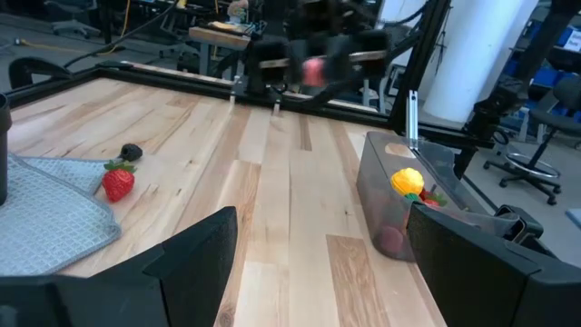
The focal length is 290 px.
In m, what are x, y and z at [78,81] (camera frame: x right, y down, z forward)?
(-0.459, -0.181, 0.620)

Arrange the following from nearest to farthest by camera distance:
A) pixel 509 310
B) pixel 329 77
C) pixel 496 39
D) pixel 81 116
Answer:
pixel 509 310 → pixel 329 77 → pixel 81 116 → pixel 496 39

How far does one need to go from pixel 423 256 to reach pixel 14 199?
386mm

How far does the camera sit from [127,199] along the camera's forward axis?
1.113ft

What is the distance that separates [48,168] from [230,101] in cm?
43.4

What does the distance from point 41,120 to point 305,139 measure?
1.476 feet

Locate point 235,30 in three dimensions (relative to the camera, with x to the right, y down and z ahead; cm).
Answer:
(-40.8, -95.6, 206.0)

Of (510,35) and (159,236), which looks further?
(510,35)

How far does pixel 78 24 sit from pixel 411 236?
216.13 inches

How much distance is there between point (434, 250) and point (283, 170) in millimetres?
394

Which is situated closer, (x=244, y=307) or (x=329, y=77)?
(x=244, y=307)

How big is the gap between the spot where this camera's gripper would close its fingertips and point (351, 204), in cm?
32.8

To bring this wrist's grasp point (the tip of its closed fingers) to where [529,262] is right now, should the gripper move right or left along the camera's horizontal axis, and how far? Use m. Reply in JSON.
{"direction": "right", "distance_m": 0.041}

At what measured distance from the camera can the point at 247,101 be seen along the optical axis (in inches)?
28.70

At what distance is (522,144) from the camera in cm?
358.3

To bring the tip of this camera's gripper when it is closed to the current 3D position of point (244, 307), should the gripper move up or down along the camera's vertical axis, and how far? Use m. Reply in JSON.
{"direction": "down", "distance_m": 0.101}

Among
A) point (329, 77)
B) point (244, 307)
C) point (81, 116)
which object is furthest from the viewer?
point (81, 116)

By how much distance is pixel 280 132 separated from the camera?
61.9 cm

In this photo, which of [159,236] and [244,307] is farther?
[159,236]

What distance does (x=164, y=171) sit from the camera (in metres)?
0.41

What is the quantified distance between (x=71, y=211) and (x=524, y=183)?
4071mm

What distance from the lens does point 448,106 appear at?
176.11 inches

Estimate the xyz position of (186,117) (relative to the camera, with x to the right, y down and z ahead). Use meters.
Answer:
(-0.214, -0.097, 0.588)

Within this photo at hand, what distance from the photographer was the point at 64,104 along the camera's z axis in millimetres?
521

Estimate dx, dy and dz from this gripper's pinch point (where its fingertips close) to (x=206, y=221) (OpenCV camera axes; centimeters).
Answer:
(-3.7, -0.2, -1.9)

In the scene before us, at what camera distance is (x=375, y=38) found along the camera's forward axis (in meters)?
0.37

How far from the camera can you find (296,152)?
0.55 meters
